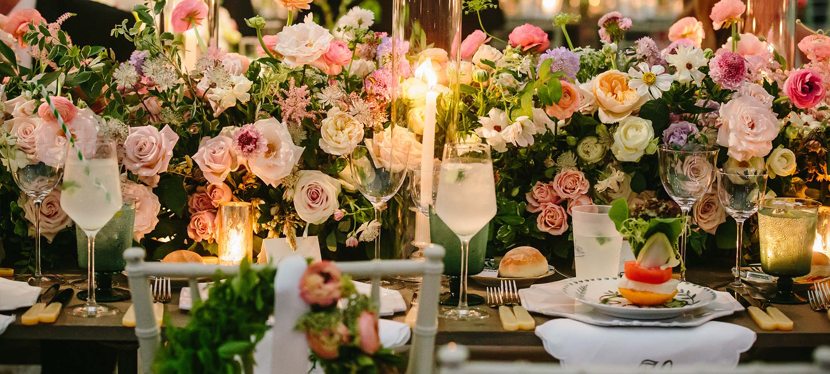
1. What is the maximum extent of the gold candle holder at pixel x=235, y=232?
0.3 ft.
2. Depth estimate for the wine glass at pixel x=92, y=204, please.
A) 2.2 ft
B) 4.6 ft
B) 4.6 ft
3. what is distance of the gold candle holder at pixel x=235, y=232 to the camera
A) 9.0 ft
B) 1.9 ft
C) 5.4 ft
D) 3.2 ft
C) 5.4 ft
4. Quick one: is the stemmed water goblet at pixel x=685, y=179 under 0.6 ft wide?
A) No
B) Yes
B) Yes
